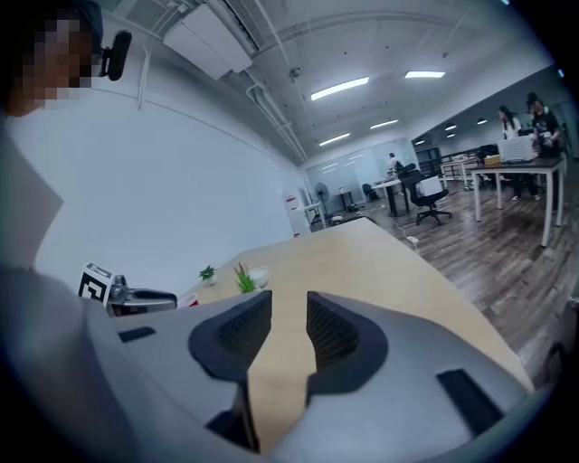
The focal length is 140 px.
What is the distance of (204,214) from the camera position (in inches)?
36.96

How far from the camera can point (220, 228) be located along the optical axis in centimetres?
104.8

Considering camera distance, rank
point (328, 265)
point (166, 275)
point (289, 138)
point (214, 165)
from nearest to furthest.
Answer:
point (328, 265)
point (166, 275)
point (214, 165)
point (289, 138)

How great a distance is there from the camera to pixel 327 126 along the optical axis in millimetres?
4502

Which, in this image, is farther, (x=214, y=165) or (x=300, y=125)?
(x=300, y=125)

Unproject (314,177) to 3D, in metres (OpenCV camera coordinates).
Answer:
(0.974, -1.902, 5.084)

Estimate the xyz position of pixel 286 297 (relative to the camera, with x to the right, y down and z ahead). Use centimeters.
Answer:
(-0.8, 19.8, 35.5)

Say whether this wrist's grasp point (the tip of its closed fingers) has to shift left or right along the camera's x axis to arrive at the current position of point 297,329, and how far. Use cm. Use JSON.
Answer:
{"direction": "right", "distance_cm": 2.3}

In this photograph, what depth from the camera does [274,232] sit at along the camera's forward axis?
6.473ft

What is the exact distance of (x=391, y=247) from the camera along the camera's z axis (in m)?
0.38

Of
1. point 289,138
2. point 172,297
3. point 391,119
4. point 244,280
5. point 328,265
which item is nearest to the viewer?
point 172,297

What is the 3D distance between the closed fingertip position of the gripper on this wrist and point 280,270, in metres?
0.45

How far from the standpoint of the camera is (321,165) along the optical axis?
4.93m

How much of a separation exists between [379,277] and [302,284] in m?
0.21

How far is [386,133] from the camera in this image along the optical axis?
155.23 inches

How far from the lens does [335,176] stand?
4.87m

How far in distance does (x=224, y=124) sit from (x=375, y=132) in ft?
17.91

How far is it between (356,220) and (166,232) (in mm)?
1166

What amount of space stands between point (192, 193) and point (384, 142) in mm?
6148

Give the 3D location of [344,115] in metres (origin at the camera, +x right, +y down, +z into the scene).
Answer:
(2.028, -4.115, 4.004)

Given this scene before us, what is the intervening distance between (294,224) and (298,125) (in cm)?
371.1

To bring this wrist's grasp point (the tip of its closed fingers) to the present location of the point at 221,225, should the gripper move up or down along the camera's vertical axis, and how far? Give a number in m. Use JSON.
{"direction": "up", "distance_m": 0.060}

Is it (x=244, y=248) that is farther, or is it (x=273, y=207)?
(x=273, y=207)

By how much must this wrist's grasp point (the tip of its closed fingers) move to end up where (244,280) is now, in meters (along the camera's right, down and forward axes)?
(-0.117, 0.098, 0.246)

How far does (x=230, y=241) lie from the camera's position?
1.11m

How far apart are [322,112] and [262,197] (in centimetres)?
404.7

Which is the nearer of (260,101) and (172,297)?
(172,297)
